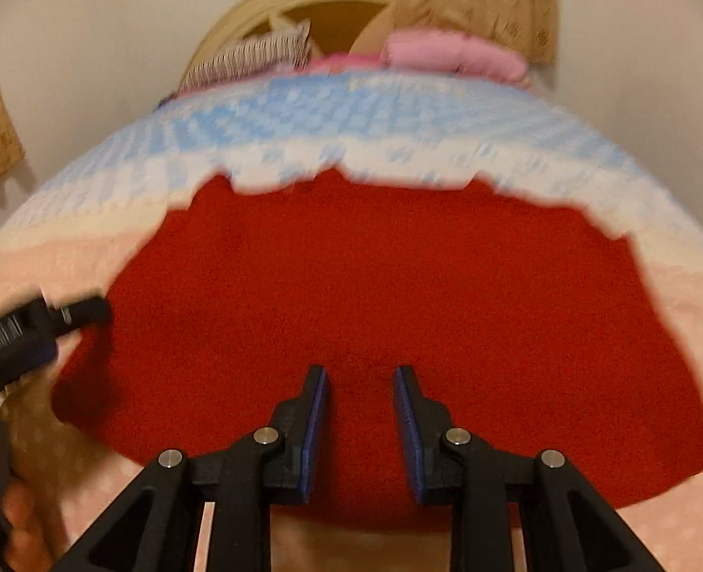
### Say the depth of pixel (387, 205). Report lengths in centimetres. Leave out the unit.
25.3

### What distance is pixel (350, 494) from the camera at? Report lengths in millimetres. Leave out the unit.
105

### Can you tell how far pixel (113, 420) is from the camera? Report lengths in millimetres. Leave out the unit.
122

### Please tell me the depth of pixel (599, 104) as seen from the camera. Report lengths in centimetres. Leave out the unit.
116.3

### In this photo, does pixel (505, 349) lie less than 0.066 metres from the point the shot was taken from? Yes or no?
No.

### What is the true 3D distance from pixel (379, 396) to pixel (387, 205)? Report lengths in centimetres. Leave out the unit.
16.5

